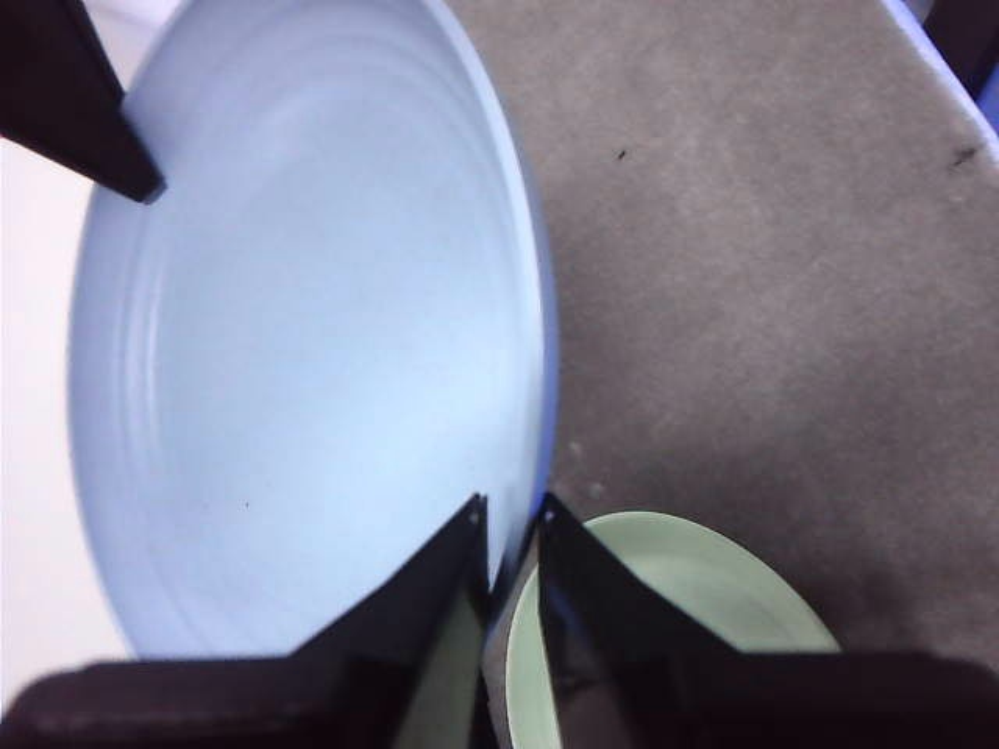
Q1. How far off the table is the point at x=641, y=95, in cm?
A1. About 0.0 centimeters

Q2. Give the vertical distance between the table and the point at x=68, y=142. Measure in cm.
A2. About 24.6 centimeters

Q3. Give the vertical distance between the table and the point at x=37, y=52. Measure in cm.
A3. About 25.7 centimeters

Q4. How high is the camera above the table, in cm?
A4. About 28.9 centimeters

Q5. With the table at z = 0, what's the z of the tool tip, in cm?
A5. About 20.4 centimeters

